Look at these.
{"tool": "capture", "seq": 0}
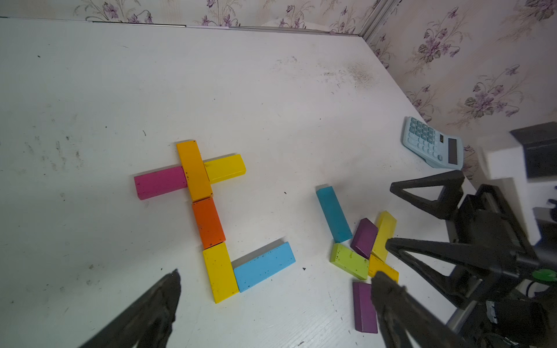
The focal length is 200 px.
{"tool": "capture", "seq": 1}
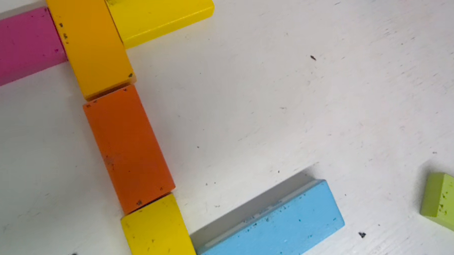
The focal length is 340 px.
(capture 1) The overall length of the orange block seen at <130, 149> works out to 2.4 inches.
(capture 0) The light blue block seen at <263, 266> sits 10.5 inches from the camera.
